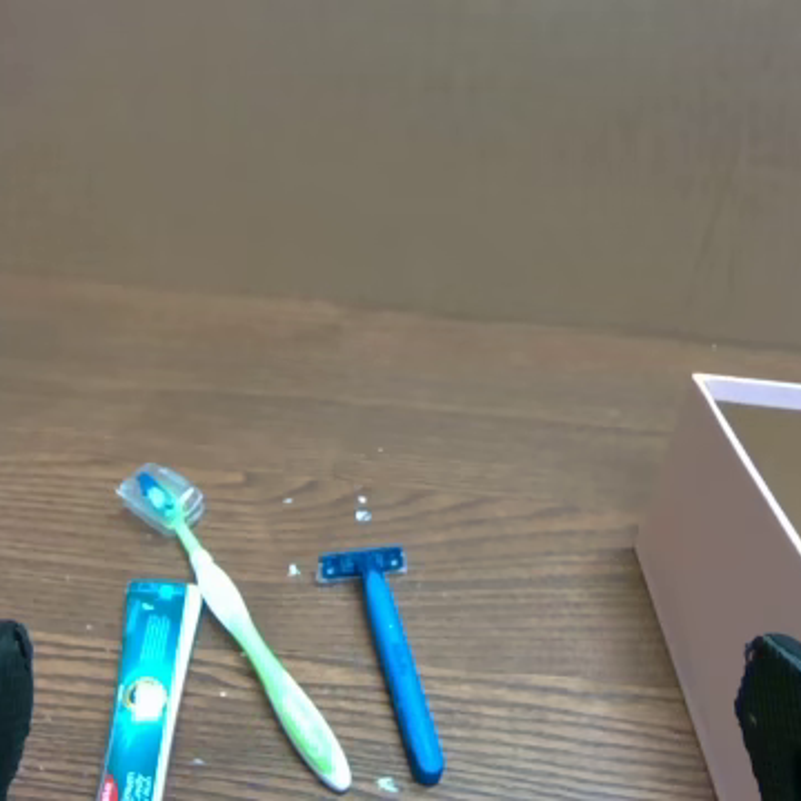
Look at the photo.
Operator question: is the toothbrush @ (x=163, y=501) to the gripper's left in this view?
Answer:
Yes
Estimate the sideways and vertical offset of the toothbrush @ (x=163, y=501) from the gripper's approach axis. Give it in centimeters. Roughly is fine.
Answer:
Left: 11 cm, down: 12 cm
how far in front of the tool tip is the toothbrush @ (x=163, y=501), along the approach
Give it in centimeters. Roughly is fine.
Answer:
22 cm
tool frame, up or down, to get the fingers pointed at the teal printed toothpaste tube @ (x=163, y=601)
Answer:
Down
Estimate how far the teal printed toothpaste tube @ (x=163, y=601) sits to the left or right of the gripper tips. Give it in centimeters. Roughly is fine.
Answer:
Left: 10 cm
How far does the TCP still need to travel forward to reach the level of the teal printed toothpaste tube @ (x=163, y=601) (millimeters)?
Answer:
164 mm
